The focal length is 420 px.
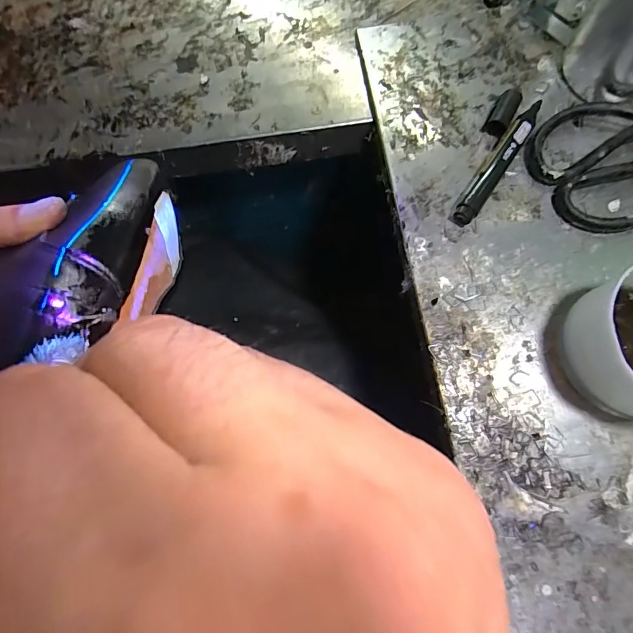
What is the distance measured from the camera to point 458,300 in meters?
0.305

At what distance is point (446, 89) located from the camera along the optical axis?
1.169ft

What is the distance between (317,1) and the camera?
0.397 meters

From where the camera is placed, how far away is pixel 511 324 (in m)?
0.299

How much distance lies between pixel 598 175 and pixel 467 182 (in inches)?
3.74

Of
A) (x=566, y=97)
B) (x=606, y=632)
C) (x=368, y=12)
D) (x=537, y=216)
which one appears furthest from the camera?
(x=368, y=12)

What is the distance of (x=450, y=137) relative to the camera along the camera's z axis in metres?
0.344

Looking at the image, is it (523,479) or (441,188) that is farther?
(441,188)

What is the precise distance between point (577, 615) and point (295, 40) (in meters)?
0.486

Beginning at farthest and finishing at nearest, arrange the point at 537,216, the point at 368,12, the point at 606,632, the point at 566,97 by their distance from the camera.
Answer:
1. the point at 368,12
2. the point at 566,97
3. the point at 537,216
4. the point at 606,632

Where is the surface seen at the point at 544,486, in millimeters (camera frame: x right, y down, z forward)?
(147, 109, 269)

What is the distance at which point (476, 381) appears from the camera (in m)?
0.288

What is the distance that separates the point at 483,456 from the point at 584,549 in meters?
0.078

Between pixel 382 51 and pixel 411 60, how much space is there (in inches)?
1.05

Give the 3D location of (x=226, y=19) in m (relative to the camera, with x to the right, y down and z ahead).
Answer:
(-0.085, -0.281, 0.397)

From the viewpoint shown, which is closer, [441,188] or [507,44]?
[441,188]

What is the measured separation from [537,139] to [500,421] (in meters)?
0.220

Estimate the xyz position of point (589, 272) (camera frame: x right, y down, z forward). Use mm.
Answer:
(201, -33, 308)

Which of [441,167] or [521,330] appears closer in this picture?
[521,330]

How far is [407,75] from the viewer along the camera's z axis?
1.192ft

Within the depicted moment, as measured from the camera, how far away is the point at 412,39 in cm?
37.1

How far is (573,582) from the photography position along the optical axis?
0.835ft

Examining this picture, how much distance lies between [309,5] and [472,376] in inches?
14.56
